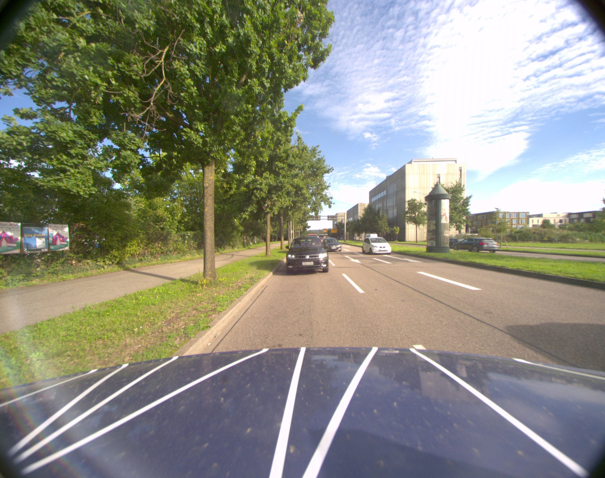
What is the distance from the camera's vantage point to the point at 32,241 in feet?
20.5

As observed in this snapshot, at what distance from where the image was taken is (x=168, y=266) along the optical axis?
11258mm

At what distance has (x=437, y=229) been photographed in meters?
15.5

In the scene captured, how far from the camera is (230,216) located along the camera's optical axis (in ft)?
52.8

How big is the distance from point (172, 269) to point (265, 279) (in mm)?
5359

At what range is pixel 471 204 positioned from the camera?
112 feet

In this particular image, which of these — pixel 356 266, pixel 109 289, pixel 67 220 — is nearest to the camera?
pixel 109 289

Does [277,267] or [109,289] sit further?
[277,267]

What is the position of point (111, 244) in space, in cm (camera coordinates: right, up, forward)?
(-792, -15, 875)

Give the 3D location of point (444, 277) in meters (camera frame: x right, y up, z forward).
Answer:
(5.40, -1.39, 8.14)

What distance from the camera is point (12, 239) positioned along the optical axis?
583 cm

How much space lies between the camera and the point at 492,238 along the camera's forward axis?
55.9 metres

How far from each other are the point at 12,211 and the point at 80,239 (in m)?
2.08

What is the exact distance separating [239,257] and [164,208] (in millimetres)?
6579

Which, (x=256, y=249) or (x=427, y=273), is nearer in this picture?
(x=427, y=273)

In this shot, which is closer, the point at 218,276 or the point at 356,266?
the point at 218,276

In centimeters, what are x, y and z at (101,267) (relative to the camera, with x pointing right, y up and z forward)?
(-794, -102, 834)

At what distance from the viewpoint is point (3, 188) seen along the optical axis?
575 centimetres

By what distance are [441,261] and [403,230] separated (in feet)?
195

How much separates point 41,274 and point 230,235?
1587 centimetres

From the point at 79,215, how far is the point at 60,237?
1.57m

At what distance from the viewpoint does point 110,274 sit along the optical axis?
27.2 ft

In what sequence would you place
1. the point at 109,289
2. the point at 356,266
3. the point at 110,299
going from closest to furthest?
the point at 110,299 < the point at 109,289 < the point at 356,266
